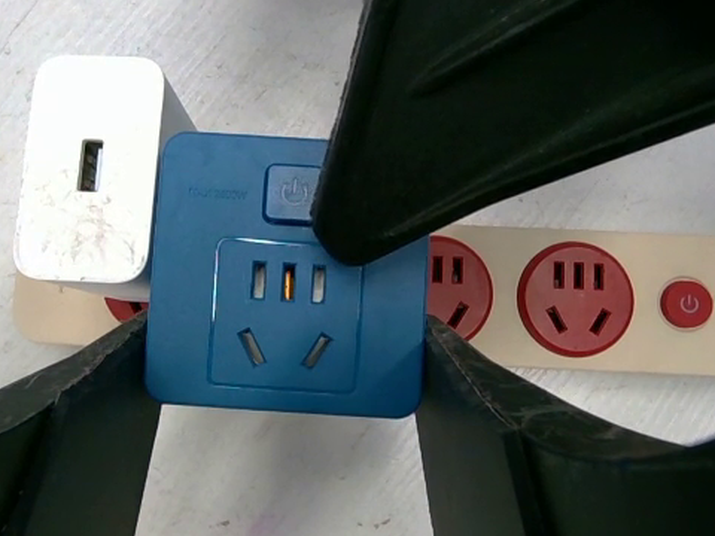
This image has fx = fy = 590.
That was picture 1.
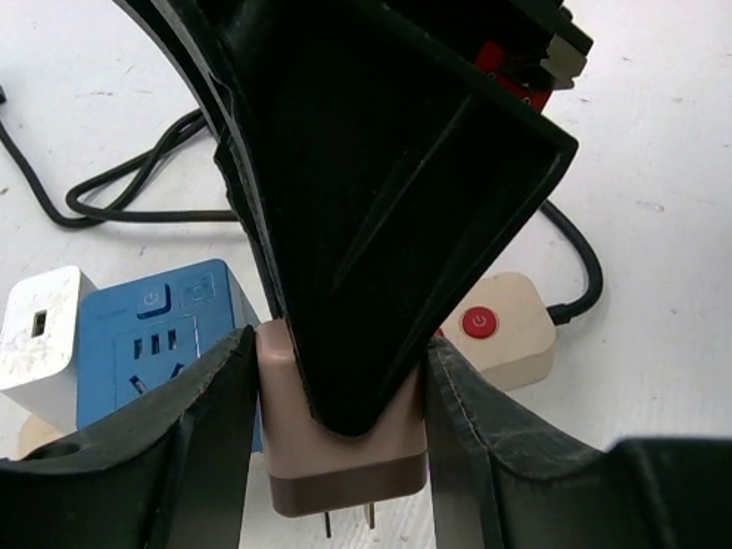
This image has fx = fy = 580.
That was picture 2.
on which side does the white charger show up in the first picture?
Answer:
left
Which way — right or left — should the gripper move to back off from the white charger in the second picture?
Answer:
right
